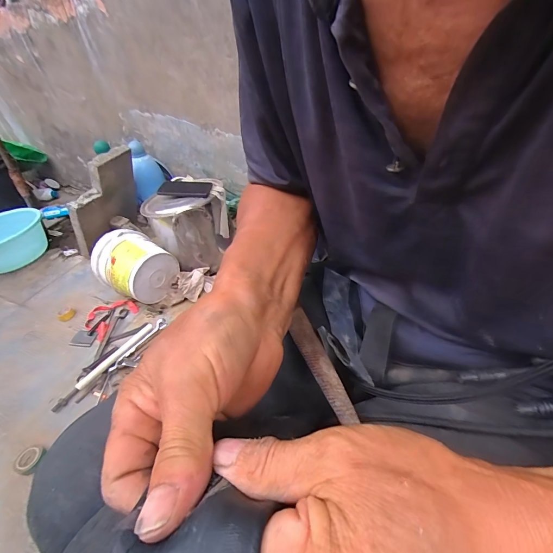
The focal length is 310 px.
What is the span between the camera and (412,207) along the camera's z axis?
0.626 feet

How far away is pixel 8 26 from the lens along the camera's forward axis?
3.834ft

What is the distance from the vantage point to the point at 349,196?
22.8 cm

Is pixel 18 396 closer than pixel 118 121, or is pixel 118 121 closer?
pixel 18 396

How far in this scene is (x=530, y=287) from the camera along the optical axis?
16.4 centimetres

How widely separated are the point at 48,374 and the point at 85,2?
1.162 meters

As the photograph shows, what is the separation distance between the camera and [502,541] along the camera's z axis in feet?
0.322

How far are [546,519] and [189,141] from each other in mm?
1413

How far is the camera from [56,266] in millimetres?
1290

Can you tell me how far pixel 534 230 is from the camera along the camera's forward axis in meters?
0.142

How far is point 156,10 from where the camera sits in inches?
37.37

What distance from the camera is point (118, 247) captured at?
3.102 ft

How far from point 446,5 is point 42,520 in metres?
0.341

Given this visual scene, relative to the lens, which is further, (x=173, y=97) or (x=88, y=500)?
(x=173, y=97)

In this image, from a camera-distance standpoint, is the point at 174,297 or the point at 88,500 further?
the point at 174,297

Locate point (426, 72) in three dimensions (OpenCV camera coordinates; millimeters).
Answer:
(71, -97, 147)

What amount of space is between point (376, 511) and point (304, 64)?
22.6 centimetres

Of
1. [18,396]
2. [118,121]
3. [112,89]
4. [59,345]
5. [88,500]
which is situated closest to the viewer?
[88,500]

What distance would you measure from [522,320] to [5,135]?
7.109ft

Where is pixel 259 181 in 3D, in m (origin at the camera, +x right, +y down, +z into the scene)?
(-0.018, -0.100, 0.327)

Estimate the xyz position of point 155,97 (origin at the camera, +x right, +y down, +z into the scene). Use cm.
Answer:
(-45.6, -67.6, 117.3)

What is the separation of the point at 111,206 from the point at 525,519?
1441mm

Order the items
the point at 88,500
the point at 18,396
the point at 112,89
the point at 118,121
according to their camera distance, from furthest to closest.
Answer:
the point at 118,121, the point at 112,89, the point at 18,396, the point at 88,500
